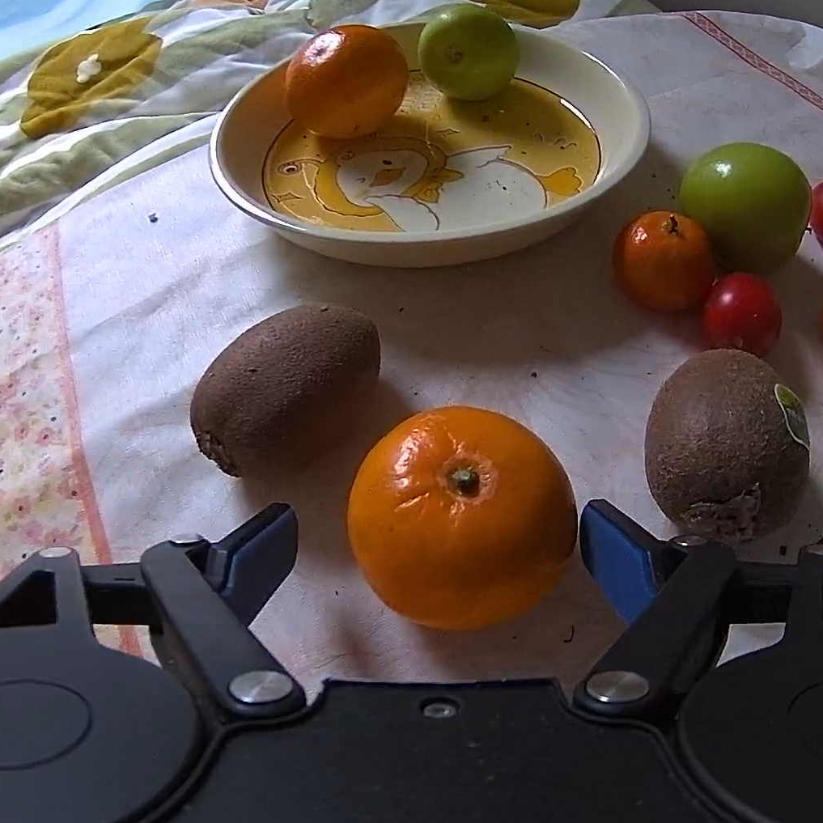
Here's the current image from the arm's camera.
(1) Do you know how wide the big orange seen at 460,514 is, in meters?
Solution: To grasp the big orange seen at 460,514, the gripper must open about 0.053 m.
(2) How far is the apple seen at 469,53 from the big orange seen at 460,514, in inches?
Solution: The real-world distance between the apple seen at 469,53 and the big orange seen at 460,514 is approximately 9.2 in.
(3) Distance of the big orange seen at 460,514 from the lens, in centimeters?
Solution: The big orange seen at 460,514 has a depth from the camera of 13.0 cm.
